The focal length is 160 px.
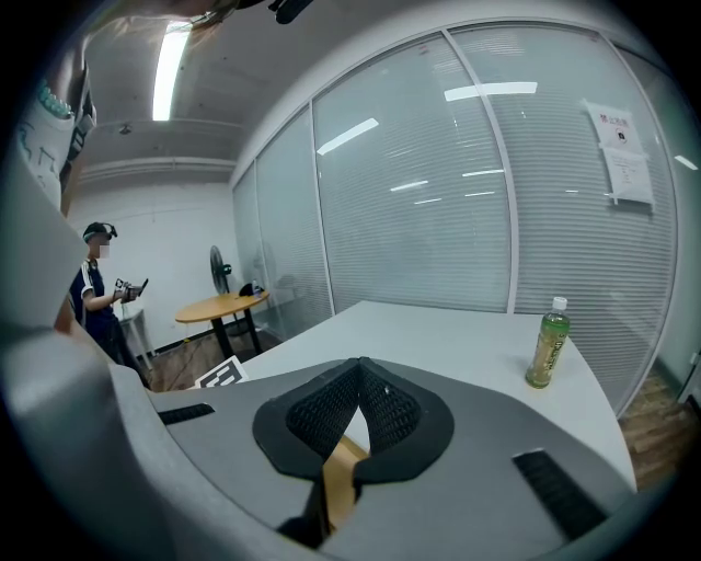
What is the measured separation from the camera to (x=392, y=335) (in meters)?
0.604

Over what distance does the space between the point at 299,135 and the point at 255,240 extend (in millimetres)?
1349

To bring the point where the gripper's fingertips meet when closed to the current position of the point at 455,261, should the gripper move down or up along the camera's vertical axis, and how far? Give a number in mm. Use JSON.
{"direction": "up", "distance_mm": 132}

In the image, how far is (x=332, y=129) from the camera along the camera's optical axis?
36.40 inches

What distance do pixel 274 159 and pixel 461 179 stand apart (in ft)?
5.578

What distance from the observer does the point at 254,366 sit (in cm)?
47.5

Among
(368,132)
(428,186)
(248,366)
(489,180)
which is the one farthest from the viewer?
(368,132)

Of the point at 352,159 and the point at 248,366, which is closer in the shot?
the point at 248,366

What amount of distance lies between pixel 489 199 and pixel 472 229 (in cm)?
15.0

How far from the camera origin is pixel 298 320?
5.396ft

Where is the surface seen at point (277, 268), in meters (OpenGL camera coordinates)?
(-0.834, 0.098, -1.678)

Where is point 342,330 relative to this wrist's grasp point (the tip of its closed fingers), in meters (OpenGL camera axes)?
(-0.050, -0.174, -0.591)

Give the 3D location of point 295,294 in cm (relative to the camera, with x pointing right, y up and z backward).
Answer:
(-59.0, -15.8, -156.4)

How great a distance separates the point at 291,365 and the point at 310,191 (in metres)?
1.173

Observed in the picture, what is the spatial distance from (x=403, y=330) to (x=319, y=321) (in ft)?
3.142

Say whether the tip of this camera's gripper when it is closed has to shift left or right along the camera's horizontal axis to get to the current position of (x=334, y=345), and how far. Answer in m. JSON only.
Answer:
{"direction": "left", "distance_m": 0.070}

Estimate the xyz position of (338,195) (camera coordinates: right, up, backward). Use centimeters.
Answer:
(-10.7, 54.1, -101.6)

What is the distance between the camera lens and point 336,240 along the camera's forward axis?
3.625 ft

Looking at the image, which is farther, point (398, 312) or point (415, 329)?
point (398, 312)

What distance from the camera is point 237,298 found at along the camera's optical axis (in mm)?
1453

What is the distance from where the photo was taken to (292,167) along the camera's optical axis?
1229 mm

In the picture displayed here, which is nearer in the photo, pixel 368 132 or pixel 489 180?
pixel 489 180

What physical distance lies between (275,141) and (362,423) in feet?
7.151

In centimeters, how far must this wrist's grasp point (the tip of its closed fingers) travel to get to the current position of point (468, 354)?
49.8

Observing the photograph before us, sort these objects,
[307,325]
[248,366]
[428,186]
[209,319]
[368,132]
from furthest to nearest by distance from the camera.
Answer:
[307,325]
[209,319]
[368,132]
[428,186]
[248,366]

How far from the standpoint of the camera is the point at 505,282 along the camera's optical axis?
580 mm

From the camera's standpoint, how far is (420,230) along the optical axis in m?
0.775
